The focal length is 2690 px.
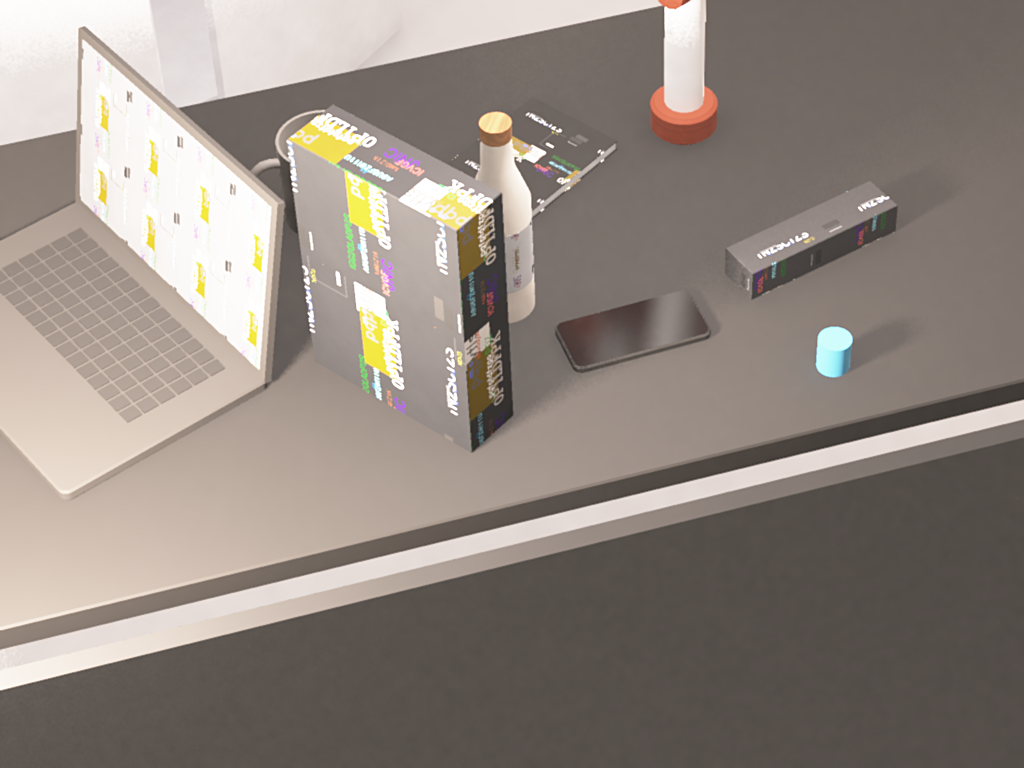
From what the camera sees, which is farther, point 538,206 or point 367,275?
point 538,206

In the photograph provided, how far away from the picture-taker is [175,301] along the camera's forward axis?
104.41 inches

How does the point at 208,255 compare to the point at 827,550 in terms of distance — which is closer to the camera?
the point at 827,550

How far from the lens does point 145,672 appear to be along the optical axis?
2.20m

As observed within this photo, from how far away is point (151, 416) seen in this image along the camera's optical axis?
254.3 centimetres

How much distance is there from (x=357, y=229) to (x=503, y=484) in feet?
0.90

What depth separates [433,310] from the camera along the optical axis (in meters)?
2.41

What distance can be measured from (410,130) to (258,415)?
1.422 ft

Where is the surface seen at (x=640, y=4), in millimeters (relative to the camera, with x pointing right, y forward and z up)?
(199, 4156, 587)

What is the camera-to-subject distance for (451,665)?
2308mm

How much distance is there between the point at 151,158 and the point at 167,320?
16.0 centimetres

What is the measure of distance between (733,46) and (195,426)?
77.5 centimetres

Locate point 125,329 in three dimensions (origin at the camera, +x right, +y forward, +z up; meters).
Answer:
(-0.378, 2.625, 0.053)

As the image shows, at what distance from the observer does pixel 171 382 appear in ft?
8.44

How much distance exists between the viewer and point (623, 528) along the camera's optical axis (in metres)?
2.26

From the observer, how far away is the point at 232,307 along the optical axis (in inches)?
101.19

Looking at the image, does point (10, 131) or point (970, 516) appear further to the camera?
point (10, 131)
